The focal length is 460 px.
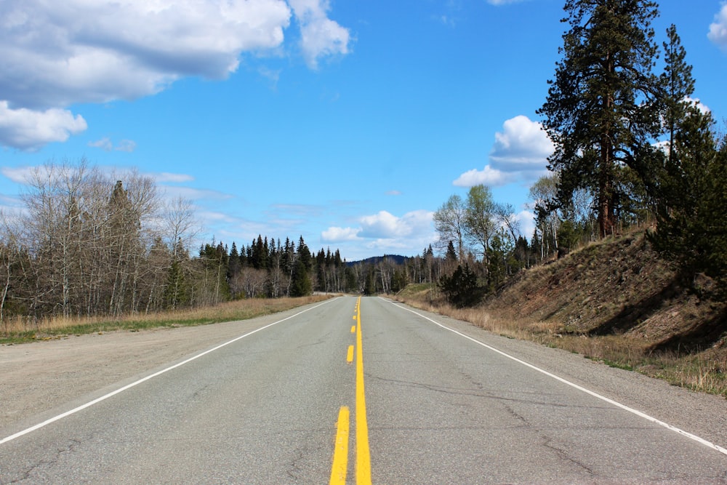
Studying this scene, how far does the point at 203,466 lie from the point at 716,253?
11.6 meters

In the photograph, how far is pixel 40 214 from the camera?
31.5 meters

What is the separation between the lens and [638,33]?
950 inches

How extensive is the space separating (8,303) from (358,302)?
33.2m

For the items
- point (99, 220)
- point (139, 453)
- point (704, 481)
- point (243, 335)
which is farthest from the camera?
point (99, 220)

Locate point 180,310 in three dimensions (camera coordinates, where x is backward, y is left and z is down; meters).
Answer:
(-34.88, 13.81, 5.16)

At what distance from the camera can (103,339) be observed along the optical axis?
16.8m

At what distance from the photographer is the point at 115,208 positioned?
121 ft

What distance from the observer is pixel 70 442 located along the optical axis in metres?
5.04

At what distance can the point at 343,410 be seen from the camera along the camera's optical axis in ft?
20.4

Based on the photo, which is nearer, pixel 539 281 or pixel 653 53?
pixel 653 53

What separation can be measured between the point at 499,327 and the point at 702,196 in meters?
10.9

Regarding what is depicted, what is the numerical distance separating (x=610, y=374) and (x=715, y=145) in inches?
304

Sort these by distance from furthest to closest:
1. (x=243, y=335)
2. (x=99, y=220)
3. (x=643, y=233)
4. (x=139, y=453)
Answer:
(x=99, y=220)
(x=643, y=233)
(x=243, y=335)
(x=139, y=453)

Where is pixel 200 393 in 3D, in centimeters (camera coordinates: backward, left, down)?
(-736, 260, 240)

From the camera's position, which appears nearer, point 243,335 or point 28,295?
point 243,335

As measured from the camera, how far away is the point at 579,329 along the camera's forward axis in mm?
19375

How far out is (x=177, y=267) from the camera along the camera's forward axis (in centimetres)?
5162

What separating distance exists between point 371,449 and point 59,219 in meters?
34.7

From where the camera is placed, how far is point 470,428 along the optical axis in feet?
17.8

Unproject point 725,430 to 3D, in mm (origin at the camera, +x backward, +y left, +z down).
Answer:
(-5523, -4326, 2243)

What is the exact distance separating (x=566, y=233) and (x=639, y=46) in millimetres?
13981

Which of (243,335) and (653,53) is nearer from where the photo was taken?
(243,335)
